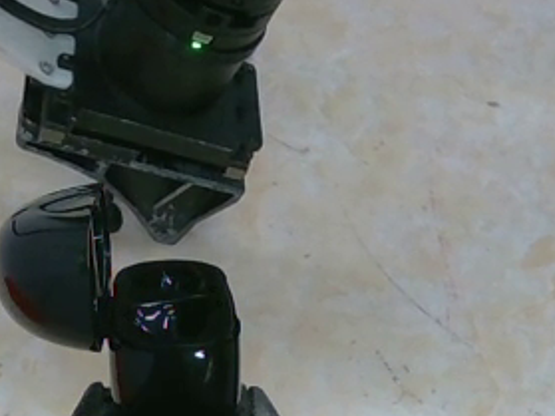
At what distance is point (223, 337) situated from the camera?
124 mm

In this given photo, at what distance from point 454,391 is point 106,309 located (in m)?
0.281

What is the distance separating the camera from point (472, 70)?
1.652 ft

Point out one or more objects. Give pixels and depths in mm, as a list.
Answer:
- glossy black charging case [174,351]: 118 mm

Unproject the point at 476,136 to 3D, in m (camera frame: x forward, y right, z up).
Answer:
(0.470, 0.112, 0.039)

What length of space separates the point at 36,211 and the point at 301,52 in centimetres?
40.0

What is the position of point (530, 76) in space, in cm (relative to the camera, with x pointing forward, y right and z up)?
(50.3, 15.0, 7.7)

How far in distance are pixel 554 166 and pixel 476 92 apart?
0.066 metres

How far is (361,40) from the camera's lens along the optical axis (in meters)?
0.515

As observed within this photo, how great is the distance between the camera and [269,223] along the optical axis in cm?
42.1

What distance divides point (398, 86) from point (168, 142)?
21.5 cm

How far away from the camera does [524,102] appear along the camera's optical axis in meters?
0.490

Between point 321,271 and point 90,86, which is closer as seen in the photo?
point 90,86

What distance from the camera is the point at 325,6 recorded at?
53.5cm

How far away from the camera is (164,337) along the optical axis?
0.390 ft

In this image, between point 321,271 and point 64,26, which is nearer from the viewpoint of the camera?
point 64,26

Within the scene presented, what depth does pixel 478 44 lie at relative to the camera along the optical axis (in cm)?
51.9
